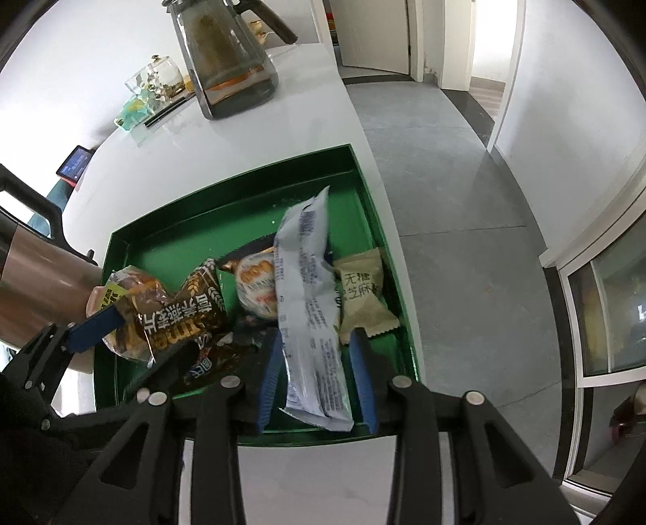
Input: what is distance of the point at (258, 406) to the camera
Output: 6.9 cm
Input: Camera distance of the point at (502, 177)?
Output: 102.8 cm
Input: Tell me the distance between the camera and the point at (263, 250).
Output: 16.8 cm
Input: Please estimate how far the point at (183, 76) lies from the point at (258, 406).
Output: 78.7 cm
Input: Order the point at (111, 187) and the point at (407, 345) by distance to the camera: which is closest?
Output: the point at (407, 345)
